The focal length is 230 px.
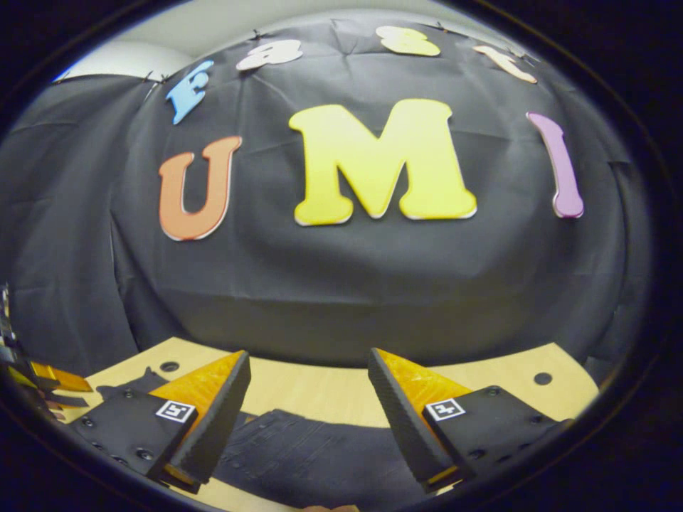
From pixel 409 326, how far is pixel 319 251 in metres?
0.32

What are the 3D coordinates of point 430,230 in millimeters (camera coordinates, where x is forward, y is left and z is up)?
(485, -203, 64)

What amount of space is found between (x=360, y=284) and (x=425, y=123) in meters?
0.49

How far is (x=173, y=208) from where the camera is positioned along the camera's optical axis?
0.60 meters

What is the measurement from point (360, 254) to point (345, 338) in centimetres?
26.2

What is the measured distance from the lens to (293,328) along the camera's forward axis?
593 mm

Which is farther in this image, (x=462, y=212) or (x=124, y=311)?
(x=124, y=311)

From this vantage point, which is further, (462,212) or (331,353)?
(331,353)

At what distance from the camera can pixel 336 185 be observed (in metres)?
0.52

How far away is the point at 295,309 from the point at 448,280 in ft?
1.30

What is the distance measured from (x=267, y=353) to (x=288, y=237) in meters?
0.42

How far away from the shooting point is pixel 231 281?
1.943 ft

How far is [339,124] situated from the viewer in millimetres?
493

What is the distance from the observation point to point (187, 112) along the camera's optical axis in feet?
1.74

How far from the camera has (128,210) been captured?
576 mm

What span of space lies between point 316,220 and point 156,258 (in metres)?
0.64

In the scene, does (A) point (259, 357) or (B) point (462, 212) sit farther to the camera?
(A) point (259, 357)

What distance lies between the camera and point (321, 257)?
1.764 feet

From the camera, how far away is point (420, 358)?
56.9cm

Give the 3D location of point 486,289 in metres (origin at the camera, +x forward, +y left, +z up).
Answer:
(0.500, -0.383, -0.092)

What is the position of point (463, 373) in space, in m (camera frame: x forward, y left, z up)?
(0.495, -0.360, -0.365)
